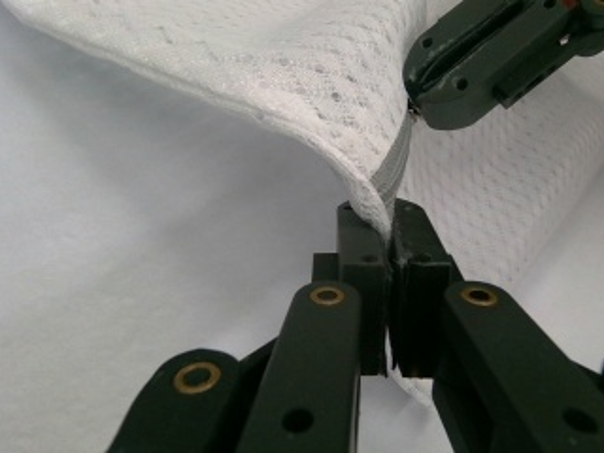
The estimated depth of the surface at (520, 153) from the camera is 7 inches.
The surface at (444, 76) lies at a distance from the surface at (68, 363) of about 5 inches.
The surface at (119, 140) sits 5 inches from the camera.
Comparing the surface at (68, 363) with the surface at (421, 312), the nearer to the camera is the surface at (421, 312).
